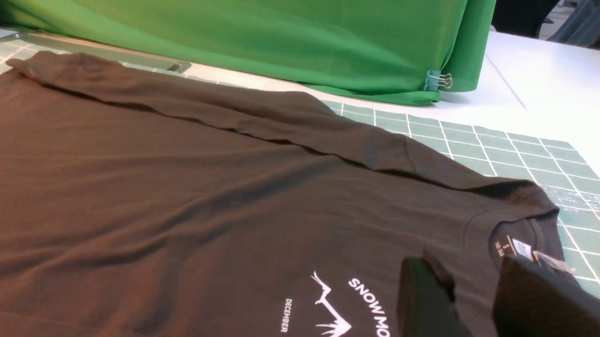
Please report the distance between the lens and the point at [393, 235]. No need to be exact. 39 centimeters
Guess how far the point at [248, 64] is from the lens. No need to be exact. 70 centimeters
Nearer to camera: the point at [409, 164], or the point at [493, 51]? the point at [409, 164]
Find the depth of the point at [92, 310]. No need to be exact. 28 centimeters
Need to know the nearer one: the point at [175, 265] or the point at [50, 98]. the point at [175, 265]
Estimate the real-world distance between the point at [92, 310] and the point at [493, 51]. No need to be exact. 106 centimeters
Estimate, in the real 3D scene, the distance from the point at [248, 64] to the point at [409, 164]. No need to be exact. 33 centimeters
